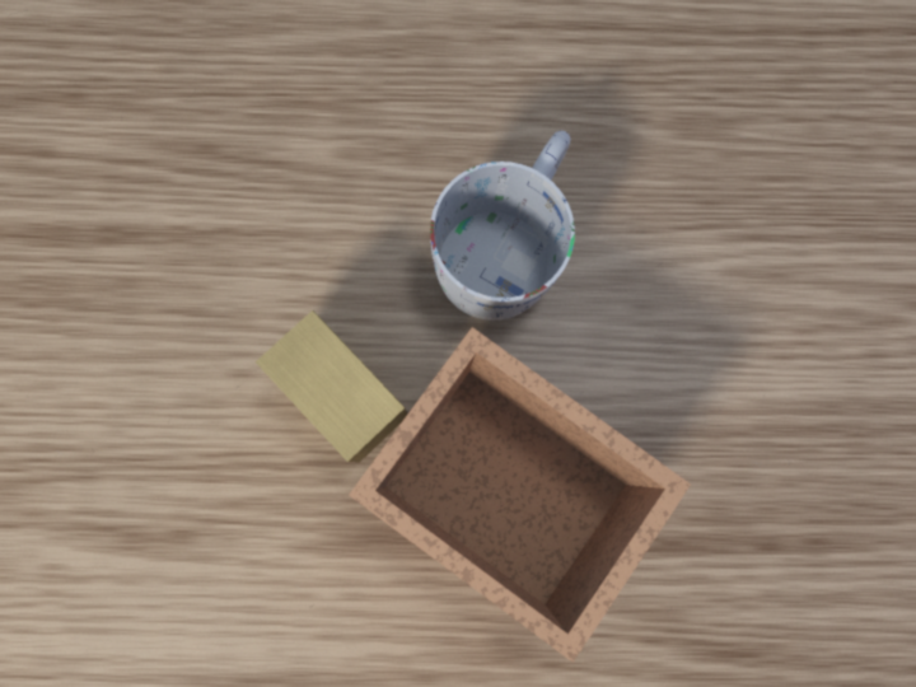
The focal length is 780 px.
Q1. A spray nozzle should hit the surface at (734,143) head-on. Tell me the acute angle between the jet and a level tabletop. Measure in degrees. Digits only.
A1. 90

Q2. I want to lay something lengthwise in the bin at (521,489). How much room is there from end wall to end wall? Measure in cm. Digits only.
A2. 11.0

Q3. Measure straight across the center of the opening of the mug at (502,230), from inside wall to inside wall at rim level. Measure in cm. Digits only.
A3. 7.1

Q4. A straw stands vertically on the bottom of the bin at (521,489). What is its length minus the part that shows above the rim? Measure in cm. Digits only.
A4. 7.8

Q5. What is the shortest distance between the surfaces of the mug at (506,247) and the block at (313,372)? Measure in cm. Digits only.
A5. 6.1

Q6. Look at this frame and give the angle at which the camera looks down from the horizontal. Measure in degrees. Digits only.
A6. 81

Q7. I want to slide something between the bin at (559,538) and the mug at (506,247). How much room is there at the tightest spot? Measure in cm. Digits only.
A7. 1.9

